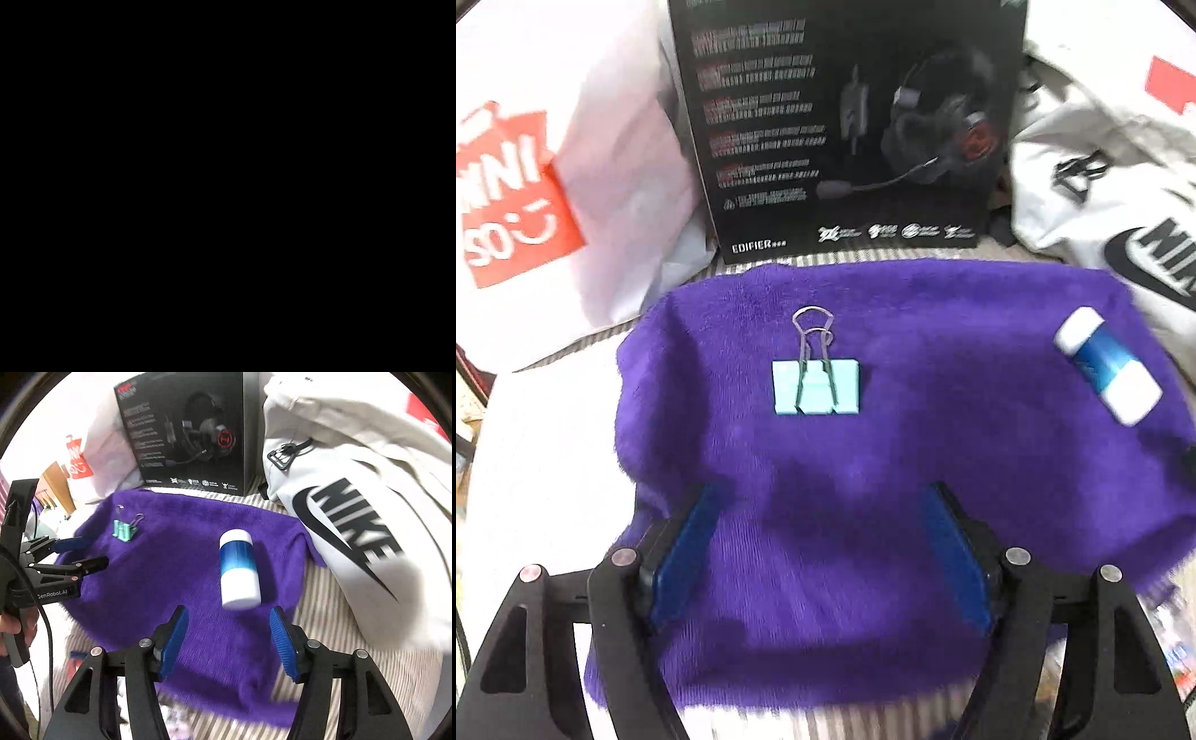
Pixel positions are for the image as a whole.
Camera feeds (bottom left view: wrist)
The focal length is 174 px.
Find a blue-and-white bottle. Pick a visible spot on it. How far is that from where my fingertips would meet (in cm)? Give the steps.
Where the fingertips would meet: at (230, 612), depth ≈ 12.9 cm
Blue-and-white bottle: at (239, 569), depth ≈ 15.6 cm
Forward = object depth - fingertip depth = 15.6 - 12.9 = 2.7 cm
Right of the fingertips ≈ 0.8 cm
Down from the fingertips ≈ -3.2 cm
Total distance = sqrt(forward^2 + right^2 + down^2) = sqrt(2.7^2 + 0.8^2 + (-3.2)^2) = 4.3 cm
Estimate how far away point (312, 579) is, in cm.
18.8
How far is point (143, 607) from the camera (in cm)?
17.5
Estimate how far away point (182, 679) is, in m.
0.129
